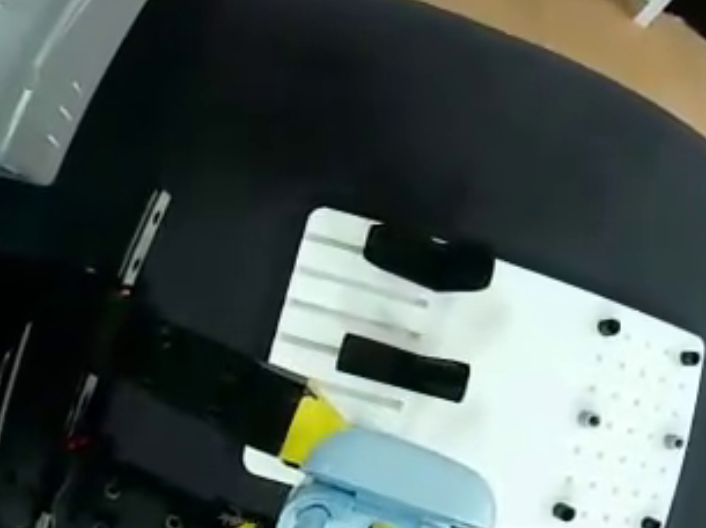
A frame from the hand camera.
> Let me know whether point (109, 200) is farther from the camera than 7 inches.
yes
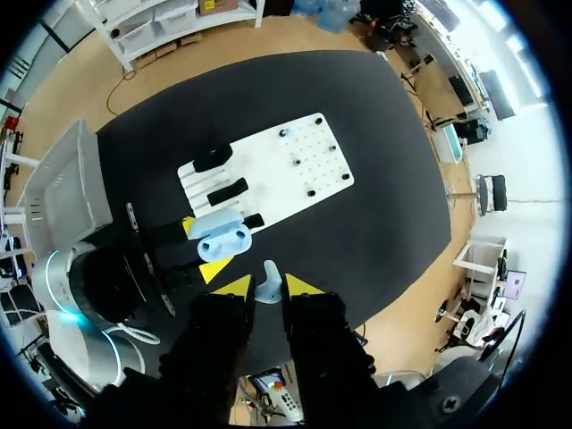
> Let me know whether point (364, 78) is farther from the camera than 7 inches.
yes
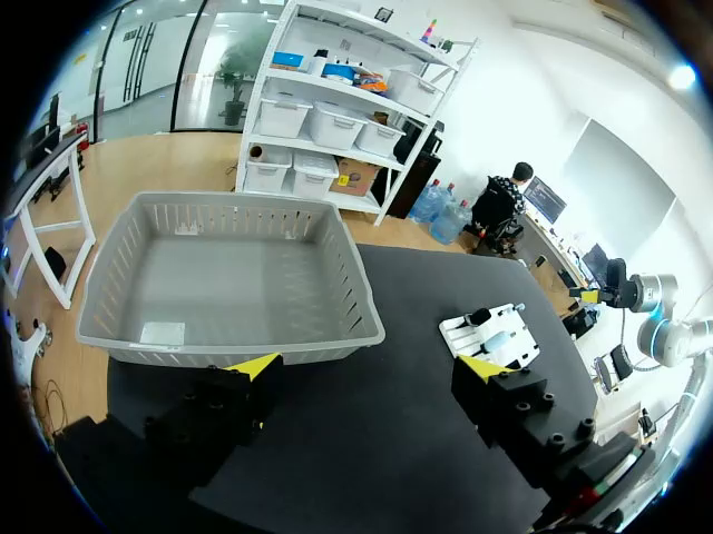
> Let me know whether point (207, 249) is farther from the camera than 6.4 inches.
yes
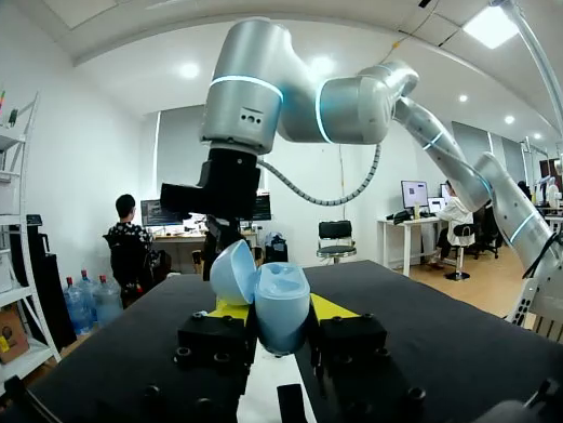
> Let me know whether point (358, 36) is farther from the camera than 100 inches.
no
